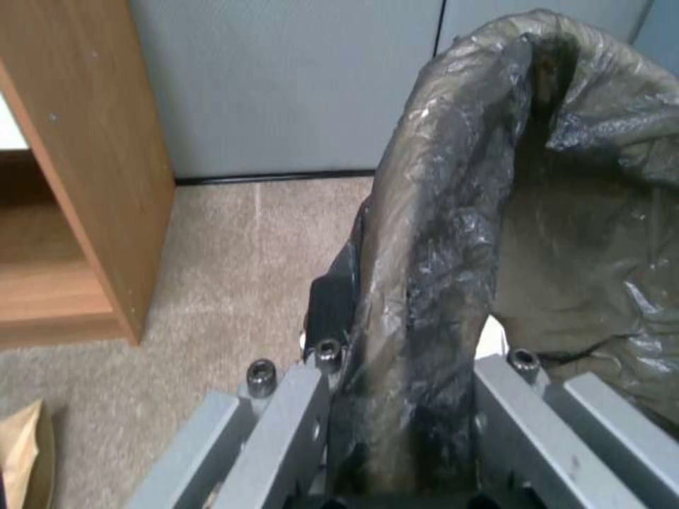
Can you tell me which is farther away, pixel <135, 68> or pixel <404, 65>? Use a full sentence.
Comparing pixel <404, 65> and pixel <135, 68>, the more distant object is pixel <404, 65>.

Can you tell me which is farther away, pixel <300, 302> or pixel <73, 63>? Use a full sentence.
Comparing pixel <73, 63> and pixel <300, 302>, the more distant object is pixel <300, 302>.

Can you tell me which is farther away, pixel <212, 245> or pixel <47, 285>? Use a full sentence.
Comparing pixel <47, 285> and pixel <212, 245>, the more distant object is pixel <212, 245>.

Work out how far pixel <199, 234> is from the camera's viewpoint. (Unit: millimeters) Use a full sentence.
The distance from the camera to pixel <199, 234> is 731 mm.

Compute the norm of the vector from pixel <212, 245> to pixel <199, 234>. (Unit: millimeters) Use a full sentence.
distance from pixel <212, 245> to pixel <199, 234> is roughly 41 mm

What's the spatial distance between pixel <135, 68> and pixel <300, 302> in millimeters? Use a full sentence.
Between pixel <135, 68> and pixel <300, 302>, the distance is 415 mm.

